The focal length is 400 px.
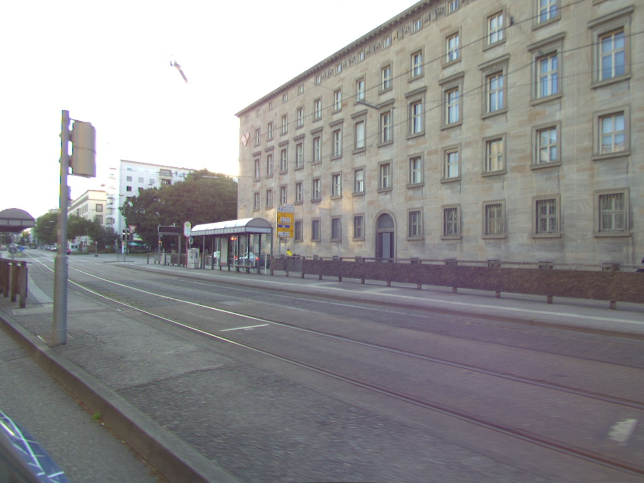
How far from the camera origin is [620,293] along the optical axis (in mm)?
8913

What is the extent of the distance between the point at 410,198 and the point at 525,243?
991cm

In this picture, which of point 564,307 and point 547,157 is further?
point 547,157

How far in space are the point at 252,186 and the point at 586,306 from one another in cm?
4693

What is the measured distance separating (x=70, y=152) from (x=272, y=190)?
144 feet

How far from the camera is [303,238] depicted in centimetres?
4384

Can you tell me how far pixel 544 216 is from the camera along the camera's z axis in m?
23.4

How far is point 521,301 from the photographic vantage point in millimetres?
10689

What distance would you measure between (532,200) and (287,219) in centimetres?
2503

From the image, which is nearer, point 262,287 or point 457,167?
point 262,287

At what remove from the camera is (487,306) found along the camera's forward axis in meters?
9.65

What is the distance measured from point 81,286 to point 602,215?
26.0 m

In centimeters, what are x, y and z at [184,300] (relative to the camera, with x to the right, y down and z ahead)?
(-426, 177, 1274)

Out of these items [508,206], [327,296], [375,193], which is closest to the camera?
[327,296]

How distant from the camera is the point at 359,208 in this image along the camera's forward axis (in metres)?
36.4

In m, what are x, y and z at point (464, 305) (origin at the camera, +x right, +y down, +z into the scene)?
(3.65, 1.59, 10.10)

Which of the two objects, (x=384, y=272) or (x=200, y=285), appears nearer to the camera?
(x=384, y=272)

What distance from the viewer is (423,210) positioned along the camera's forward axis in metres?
30.5

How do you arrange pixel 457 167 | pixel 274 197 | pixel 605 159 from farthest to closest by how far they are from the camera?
pixel 274 197, pixel 457 167, pixel 605 159

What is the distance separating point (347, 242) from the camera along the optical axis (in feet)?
124

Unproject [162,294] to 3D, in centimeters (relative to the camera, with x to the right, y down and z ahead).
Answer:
(-561, 181, 1449)

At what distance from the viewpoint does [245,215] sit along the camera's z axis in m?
55.3

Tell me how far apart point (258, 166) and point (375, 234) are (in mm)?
24802
